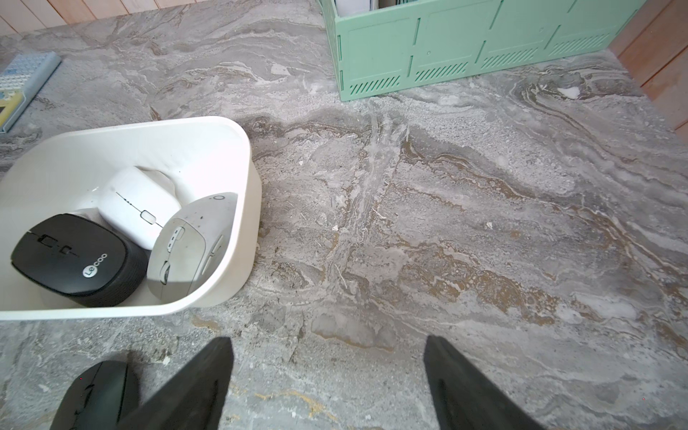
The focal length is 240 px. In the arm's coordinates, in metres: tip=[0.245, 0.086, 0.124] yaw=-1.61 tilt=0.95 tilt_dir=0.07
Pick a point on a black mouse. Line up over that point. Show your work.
Black mouse: pixel (101, 396)
Spot straight below the gripper: (351, 347)
Offset right in the picture: about -0.191 m
Offset up in the picture: about -0.034 m
Picture right, in the arm's axes = (cos(yaw), sin(yaw)) = (cos(-1.61), sin(-1.61)) = (-0.039, -0.999)
Picture up, in the arm's axes = (-sin(yaw), cos(yaw)) = (0.999, -0.039)
Move = offset right * picture right + offset up * picture up = -0.191 * (-0.039, -0.999) + (-0.034) * (0.999, -0.039) = (-0.027, 0.192) m
Target = tip + move = (0.245, 0.086) + (-0.027, 0.192) = (0.218, 0.278) m
Length of the move = sqrt((-0.027)^2 + 0.192^2) = 0.194 m
Lined up to begin with (within 0.02 m)? 0.194 >= 0.02, so no
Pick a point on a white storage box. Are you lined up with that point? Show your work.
White storage box: pixel (199, 149)
Spot straight below the gripper: (351, 347)
Offset right in the picture: about -0.162 m
Offset up in the picture: about 0.182 m
Picture right, in the arm's axes = (cos(yaw), sin(yaw)) = (cos(-1.61), sin(-1.61)) = (-0.039, -0.999)
Picture up, in the arm's axes = (-sin(yaw), cos(yaw)) = (0.999, -0.039)
Move = offset right * picture right + offset up * picture up = -0.162 * (-0.039, -0.999) + 0.182 * (0.999, -0.039) = (0.188, 0.155) m
Target = tip + move = (0.245, 0.086) + (0.188, 0.155) = (0.433, 0.241) m
Length of the move = sqrt(0.188^2 + 0.155^2) = 0.244 m
Lined up (within 0.02 m)? 0.244 >= 0.02, so no
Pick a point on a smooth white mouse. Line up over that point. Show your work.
Smooth white mouse: pixel (137, 205)
Spot straight below the gripper: (351, 347)
Offset right in the picture: about -0.213 m
Offset up in the picture: about 0.118 m
Picture right, in the arm's axes = (cos(yaw), sin(yaw)) = (cos(-1.61), sin(-1.61)) = (-0.039, -0.999)
Picture up, in the arm's axes = (-sin(yaw), cos(yaw)) = (0.999, -0.039)
Move = offset right * picture right + offset up * picture up = -0.213 * (-0.039, -0.999) + 0.118 * (0.999, -0.039) = (0.126, 0.208) m
Target = tip + move = (0.245, 0.086) + (0.126, 0.208) = (0.371, 0.294) m
Length of the move = sqrt(0.126^2 + 0.208^2) = 0.243 m
Lined up to begin with (within 0.02 m)? 0.243 >= 0.02, so no
